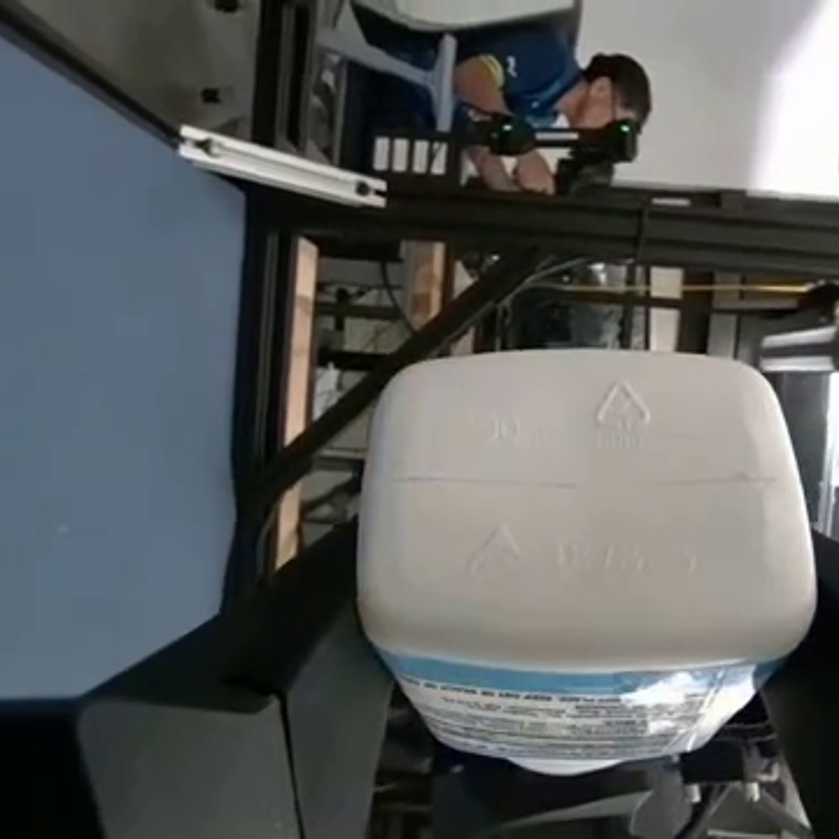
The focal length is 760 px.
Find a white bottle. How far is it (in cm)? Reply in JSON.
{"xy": [590, 560], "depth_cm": 7.8}
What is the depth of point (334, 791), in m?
0.072
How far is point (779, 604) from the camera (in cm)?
7.5
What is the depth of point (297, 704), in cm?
6.2
